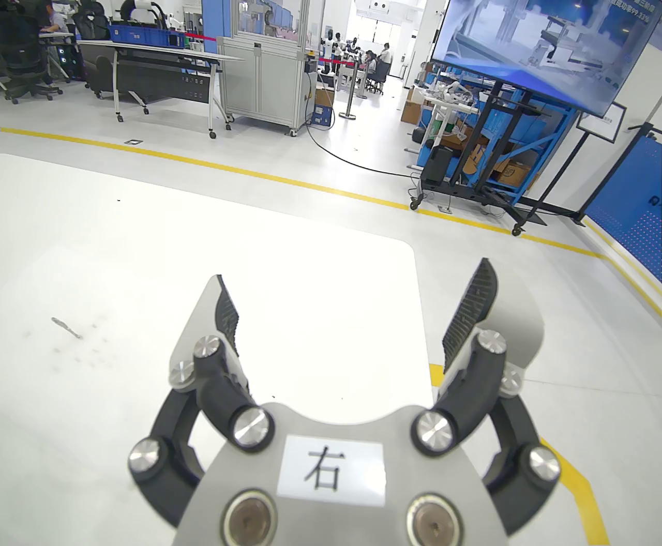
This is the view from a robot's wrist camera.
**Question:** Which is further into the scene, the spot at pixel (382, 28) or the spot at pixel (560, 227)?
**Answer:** spot at pixel (382, 28)

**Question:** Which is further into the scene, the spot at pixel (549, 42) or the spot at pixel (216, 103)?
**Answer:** spot at pixel (216, 103)

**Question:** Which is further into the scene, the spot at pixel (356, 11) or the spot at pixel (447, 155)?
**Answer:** spot at pixel (356, 11)

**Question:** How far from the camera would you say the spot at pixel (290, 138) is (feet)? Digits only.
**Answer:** 9.9

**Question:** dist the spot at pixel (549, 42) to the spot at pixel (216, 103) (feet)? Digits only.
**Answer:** 9.9

